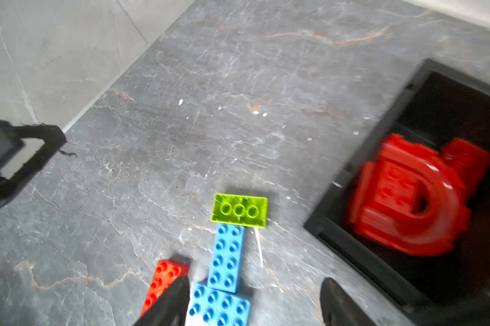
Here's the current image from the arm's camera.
**Which way should the black bin seen at (464,291) slide to get farther from the centre of the photo, right or left? Return JSON.**
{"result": "right"}

**Treating the image as a 2D array with row 0 at the bottom, is the blue brick seen at (222,308) in a lower-numbered row than the narrow green brick seen at (237,209)? Return JSON.**
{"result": "yes"}

